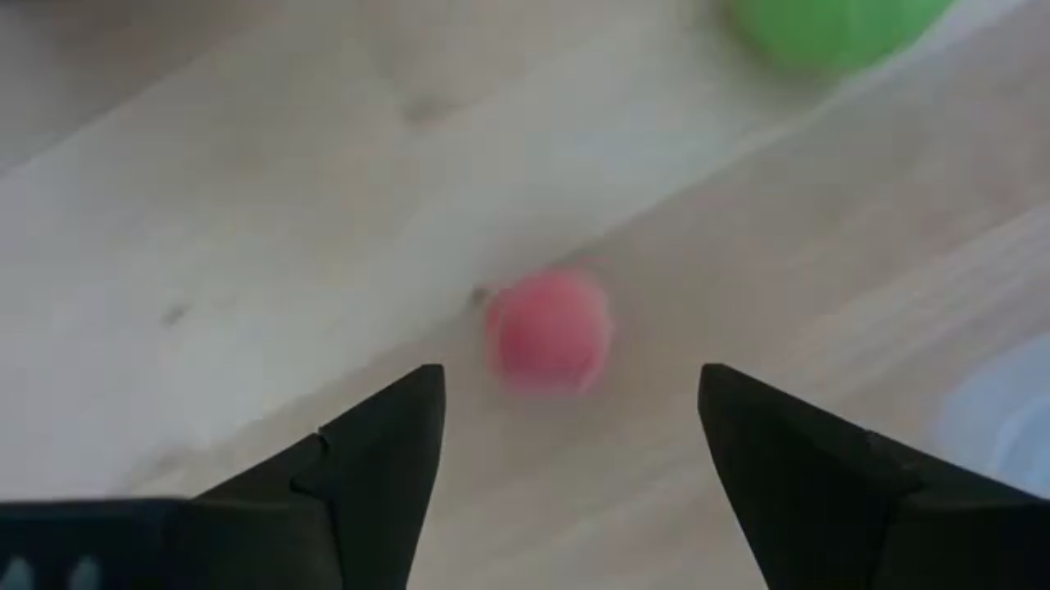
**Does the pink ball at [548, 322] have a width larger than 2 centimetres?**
yes

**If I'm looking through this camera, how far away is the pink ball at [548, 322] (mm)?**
141

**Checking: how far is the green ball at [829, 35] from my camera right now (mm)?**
111

